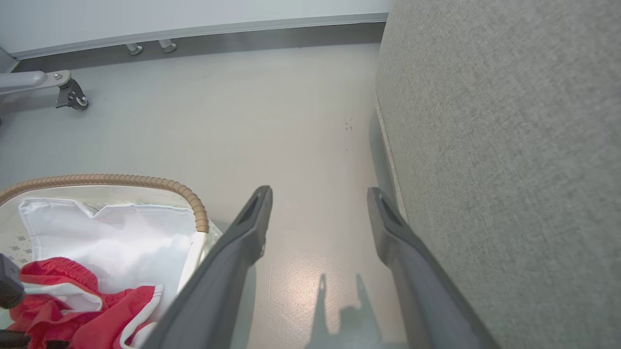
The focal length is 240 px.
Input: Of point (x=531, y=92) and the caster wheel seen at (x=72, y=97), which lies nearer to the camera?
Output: point (x=531, y=92)
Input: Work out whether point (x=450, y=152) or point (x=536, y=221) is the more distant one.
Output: point (x=450, y=152)
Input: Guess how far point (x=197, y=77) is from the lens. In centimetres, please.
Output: 55.9 cm
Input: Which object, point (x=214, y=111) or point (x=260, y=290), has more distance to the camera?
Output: point (x=214, y=111)
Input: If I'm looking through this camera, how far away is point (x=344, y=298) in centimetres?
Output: 32.5 cm
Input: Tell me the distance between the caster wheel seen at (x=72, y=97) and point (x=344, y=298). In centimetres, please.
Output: 67.9 cm
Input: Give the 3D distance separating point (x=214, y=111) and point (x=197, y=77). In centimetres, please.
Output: 12.9 cm
